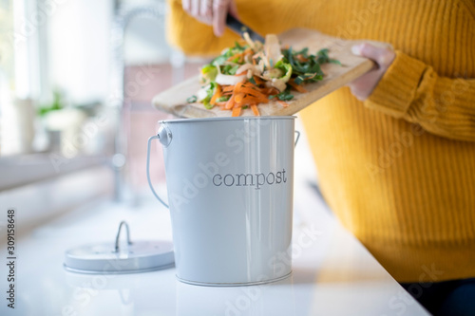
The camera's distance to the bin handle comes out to 1.010 m.
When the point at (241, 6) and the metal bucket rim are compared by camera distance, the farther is the point at (241, 6).
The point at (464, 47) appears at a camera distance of 1.276 m.
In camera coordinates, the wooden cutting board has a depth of 1.051 m.
